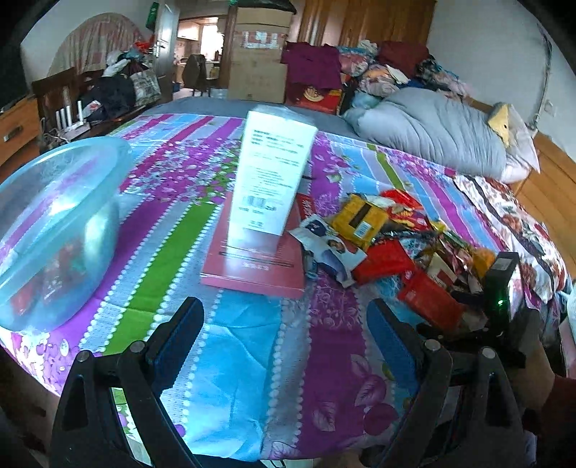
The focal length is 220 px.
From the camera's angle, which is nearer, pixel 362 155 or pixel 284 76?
pixel 362 155

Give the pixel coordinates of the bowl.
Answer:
(54,223)

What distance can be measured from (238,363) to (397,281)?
10.20 inches

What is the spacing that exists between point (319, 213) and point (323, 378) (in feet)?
0.923

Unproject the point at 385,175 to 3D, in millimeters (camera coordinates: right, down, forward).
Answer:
(309, -204, 629)

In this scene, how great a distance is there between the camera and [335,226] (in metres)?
0.337

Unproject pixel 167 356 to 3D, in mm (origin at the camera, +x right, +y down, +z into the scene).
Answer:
(-45, 44, 67)

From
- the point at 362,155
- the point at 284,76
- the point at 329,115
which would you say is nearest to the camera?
the point at 362,155

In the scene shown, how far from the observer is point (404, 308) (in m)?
0.277

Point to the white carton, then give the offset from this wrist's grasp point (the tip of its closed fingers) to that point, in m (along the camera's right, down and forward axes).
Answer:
(270,173), offset (-0.016, -0.099, 0.076)

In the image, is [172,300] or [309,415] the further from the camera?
[172,300]

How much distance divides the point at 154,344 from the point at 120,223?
1.028 feet

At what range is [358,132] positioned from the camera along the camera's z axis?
2.979 feet

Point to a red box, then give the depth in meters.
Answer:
[256, 259], 0.268 meters

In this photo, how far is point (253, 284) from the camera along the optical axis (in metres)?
0.244

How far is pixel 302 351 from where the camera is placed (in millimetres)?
209

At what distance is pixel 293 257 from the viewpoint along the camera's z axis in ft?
0.947

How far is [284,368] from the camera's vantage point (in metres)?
0.192

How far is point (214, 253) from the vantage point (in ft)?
0.844

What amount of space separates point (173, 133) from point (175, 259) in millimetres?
530
